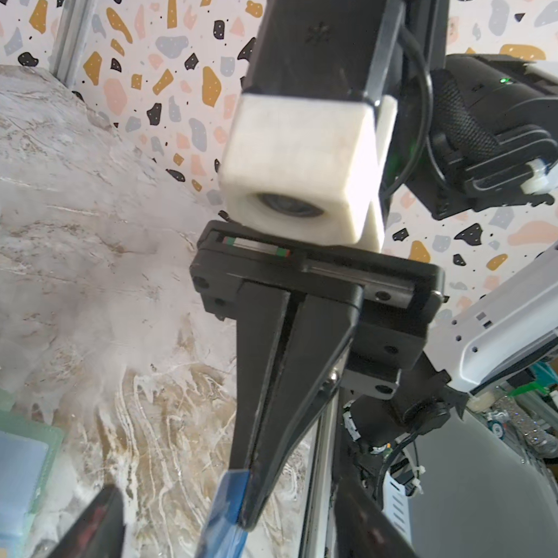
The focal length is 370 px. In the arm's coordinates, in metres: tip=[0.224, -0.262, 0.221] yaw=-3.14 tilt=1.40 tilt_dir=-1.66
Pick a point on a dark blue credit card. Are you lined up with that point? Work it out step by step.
Dark blue credit card: at (224, 522)
Where the gripper would land if it went straight down: below the image
Offset right in the image ≈ 0.015 m
Offset up in the image ≈ 0.010 m
Image right, in the arm's axes = (cos(yaw), sin(yaw)) = (cos(-3.14), sin(-3.14)) = (-1.000, -0.002)
Image up, in the arm's axes = (-sin(yaw), cos(yaw)) = (0.002, -1.000)
Move = offset right * image right + offset up * image up = 0.015 * (-1.000, -0.002) + 0.010 * (0.002, -1.000) = (-0.015, -0.010) m
Goal = tip + move = (0.224, -0.262) + (-0.015, -0.010) = (0.209, -0.272) m
Length of the move = sqrt((-0.015)^2 + (-0.010)^2) = 0.018 m
Lined up (within 0.02 m)? 0.018 < 0.02, so yes
